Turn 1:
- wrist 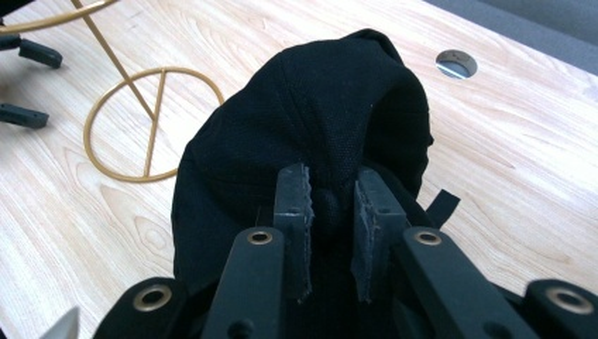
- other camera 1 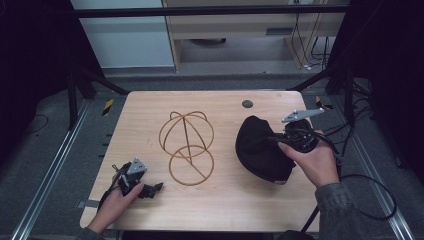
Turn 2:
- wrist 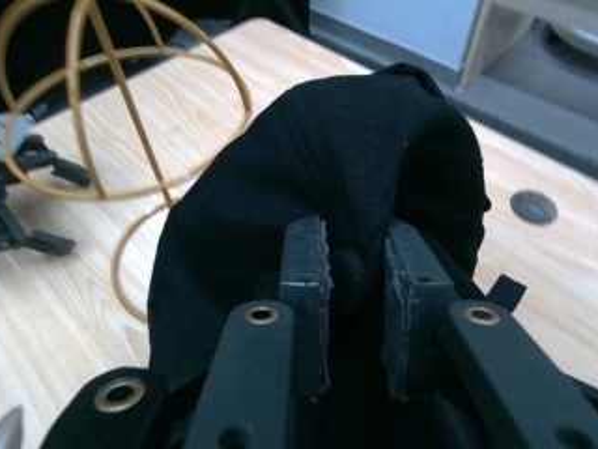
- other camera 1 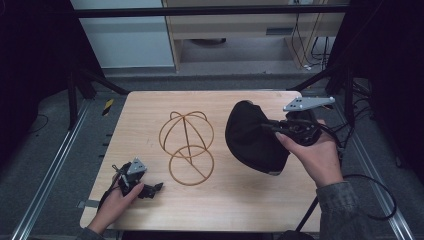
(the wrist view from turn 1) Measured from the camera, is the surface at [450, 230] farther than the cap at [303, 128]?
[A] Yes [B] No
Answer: [A]
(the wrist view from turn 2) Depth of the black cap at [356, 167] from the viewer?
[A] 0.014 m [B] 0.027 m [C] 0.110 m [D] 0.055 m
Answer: [C]
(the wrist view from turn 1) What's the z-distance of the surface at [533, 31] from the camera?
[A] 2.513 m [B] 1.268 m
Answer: [B]
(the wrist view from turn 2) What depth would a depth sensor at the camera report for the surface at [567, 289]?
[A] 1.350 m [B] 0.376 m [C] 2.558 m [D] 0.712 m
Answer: [B]
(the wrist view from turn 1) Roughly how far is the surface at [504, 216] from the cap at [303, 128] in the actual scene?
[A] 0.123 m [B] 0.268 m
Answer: [B]
